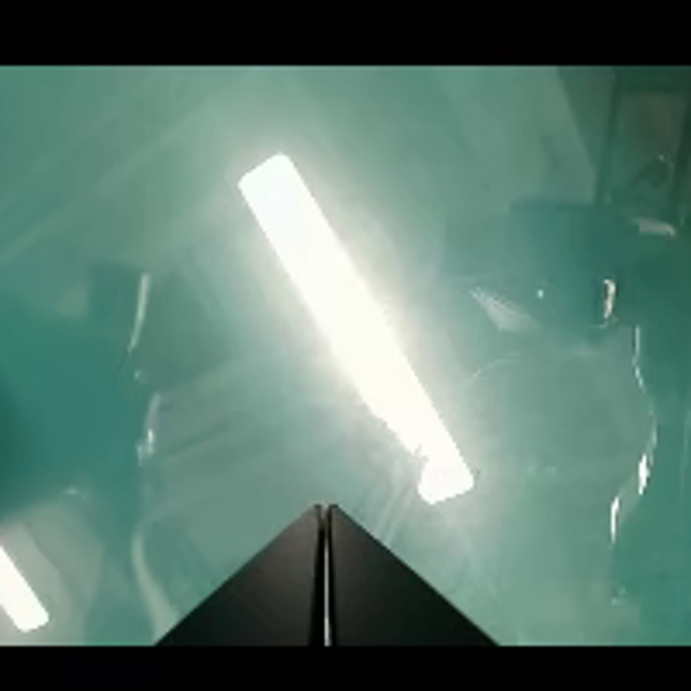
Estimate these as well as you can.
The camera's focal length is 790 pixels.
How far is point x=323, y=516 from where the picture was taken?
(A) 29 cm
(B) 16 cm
B
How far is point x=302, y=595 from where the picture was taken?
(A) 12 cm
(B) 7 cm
A
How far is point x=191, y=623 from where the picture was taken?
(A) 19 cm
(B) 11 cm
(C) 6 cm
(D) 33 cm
B
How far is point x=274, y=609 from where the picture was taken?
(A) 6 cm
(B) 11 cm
B
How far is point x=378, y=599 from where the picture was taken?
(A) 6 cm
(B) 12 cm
B
